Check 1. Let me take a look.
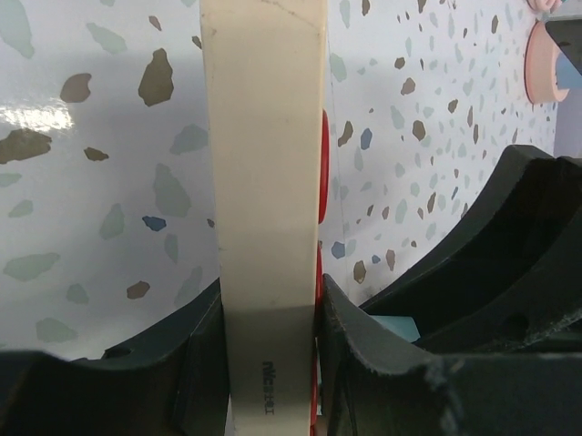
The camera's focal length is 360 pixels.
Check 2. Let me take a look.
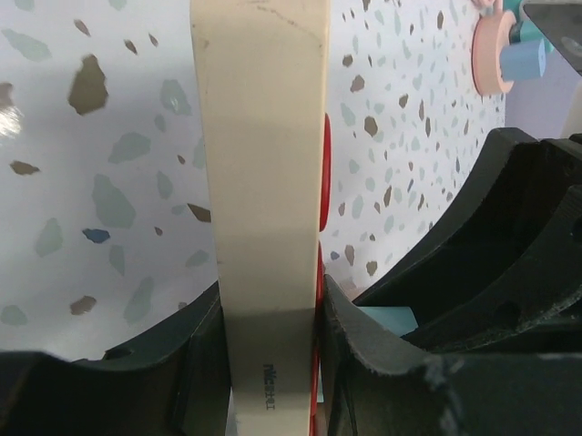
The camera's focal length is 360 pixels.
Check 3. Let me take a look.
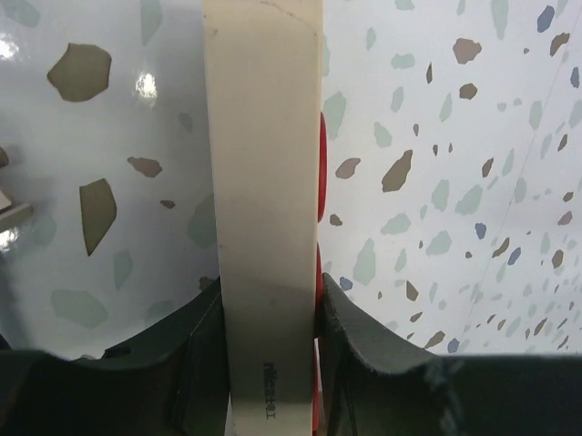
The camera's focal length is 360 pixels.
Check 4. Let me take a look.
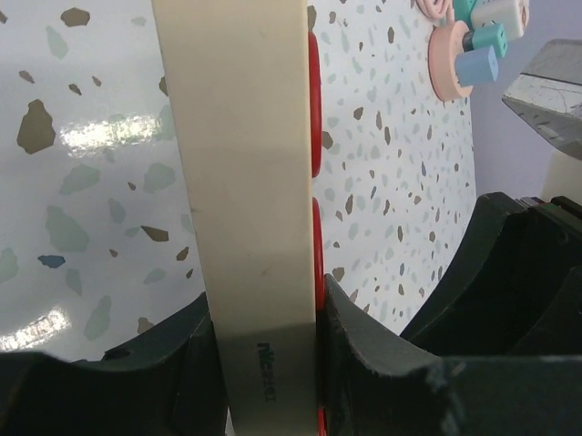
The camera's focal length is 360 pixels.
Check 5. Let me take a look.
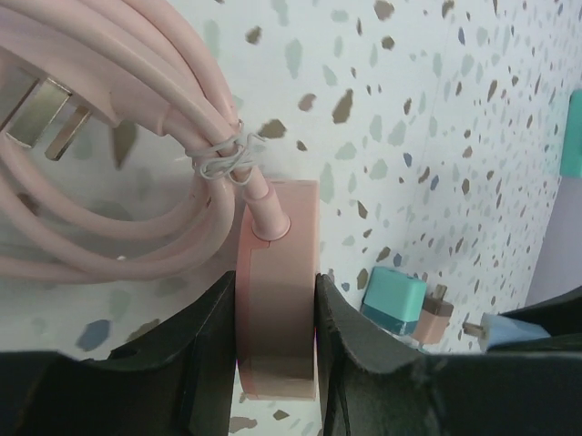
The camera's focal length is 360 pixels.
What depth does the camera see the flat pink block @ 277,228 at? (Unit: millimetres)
122 millimetres.

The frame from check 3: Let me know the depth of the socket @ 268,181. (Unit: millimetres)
93 millimetres.

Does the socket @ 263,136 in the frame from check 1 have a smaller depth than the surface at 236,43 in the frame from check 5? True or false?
True.

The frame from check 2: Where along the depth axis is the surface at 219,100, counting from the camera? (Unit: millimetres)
85 millimetres.

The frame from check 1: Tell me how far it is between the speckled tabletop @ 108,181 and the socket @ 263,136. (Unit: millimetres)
93 millimetres.

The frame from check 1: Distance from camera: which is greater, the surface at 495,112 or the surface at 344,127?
The surface at 495,112.

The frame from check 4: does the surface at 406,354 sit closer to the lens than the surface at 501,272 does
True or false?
True.

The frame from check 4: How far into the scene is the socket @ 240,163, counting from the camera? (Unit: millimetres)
72 millimetres.

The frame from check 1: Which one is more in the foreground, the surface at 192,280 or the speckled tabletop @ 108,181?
The speckled tabletop @ 108,181.

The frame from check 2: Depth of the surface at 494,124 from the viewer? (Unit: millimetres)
541 millimetres.

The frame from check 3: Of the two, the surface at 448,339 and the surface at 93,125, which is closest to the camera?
The surface at 93,125.

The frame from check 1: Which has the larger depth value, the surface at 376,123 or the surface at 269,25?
The surface at 376,123.

